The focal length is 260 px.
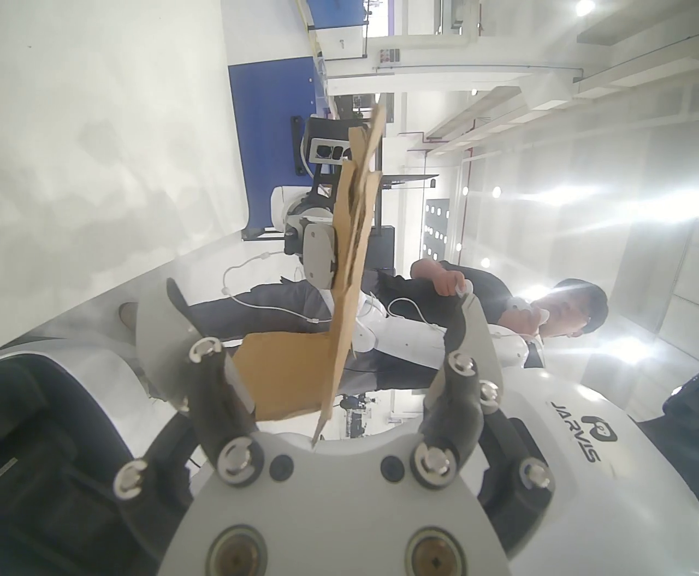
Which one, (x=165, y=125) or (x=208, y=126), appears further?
(x=208, y=126)

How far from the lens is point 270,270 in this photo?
2.654 meters

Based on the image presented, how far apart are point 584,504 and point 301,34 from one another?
18.056 ft

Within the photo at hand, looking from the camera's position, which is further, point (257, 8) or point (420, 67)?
point (420, 67)

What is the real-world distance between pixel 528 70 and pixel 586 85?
3.182 feet

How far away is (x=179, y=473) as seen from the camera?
0.077 metres

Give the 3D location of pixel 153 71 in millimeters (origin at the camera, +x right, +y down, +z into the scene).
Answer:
(-257, -298, 334)

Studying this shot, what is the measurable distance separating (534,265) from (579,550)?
6.577m

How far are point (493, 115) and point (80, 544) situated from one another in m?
8.162

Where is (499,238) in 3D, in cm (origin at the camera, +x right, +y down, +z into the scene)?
(394.8, -121.2, 636.7)

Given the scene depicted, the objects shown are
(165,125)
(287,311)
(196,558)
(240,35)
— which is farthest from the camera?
(240,35)

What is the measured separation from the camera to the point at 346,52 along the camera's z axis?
14.648ft

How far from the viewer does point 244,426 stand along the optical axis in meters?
0.071

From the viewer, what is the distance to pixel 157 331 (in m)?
0.090

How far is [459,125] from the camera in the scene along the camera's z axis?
662.8 centimetres

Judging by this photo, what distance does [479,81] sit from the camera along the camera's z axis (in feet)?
14.852

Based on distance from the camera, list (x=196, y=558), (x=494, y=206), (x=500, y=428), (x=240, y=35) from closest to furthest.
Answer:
(x=196, y=558) < (x=500, y=428) < (x=240, y=35) < (x=494, y=206)

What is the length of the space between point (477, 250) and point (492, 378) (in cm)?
802.6

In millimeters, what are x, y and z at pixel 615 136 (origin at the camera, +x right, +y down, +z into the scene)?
(4422, -2428, 3761)

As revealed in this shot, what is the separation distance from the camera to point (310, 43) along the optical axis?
4.119 metres

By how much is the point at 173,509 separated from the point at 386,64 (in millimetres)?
6135

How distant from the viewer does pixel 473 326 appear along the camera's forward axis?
105mm
